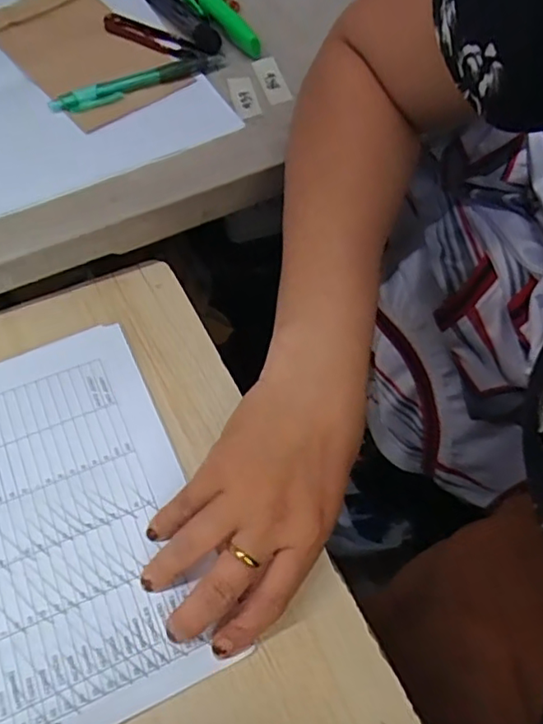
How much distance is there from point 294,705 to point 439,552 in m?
0.196

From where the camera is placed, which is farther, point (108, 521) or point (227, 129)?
point (227, 129)

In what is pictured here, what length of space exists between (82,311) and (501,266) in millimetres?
354

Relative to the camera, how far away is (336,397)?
0.304 m

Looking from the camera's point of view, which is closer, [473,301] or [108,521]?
[108,521]

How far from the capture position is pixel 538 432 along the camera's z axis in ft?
0.883

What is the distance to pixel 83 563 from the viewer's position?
1.029 ft

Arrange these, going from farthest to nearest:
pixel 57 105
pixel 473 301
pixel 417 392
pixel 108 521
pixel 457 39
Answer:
pixel 417 392 → pixel 473 301 → pixel 57 105 → pixel 108 521 → pixel 457 39

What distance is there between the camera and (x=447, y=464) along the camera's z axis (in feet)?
2.088

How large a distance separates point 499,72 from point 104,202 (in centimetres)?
24.2

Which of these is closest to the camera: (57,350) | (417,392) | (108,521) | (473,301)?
(108,521)

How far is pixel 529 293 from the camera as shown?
0.505 metres

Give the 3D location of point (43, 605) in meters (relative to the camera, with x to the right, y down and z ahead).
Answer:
(-0.119, 0.127, 0.300)

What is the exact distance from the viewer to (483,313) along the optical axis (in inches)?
20.38

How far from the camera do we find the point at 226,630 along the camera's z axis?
0.292m

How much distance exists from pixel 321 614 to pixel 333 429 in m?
0.099

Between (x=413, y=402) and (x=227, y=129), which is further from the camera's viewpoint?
(x=413, y=402)

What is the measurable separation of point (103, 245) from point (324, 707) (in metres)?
0.296

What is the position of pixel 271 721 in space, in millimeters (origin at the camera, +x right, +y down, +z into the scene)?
(-1, 172, 290)

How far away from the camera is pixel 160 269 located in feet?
1.373

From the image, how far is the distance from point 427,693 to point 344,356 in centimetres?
22.7

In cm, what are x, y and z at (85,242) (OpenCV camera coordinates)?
(-12.3, -7.9, 37.1)

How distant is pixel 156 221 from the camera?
0.387 metres
